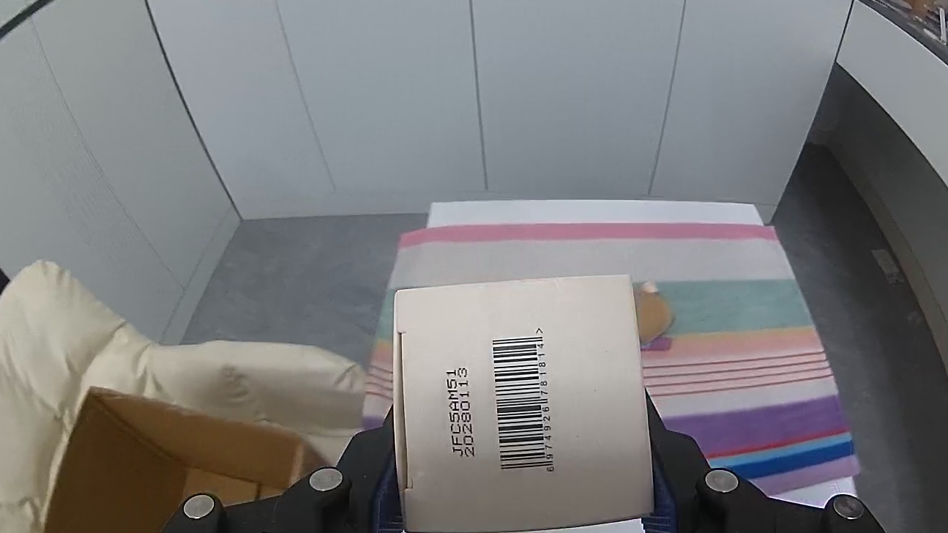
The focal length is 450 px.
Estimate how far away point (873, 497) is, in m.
0.750
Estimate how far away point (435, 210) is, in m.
0.697
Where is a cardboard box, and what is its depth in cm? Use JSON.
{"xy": [521, 427], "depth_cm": 8.6}
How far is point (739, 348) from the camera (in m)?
0.531
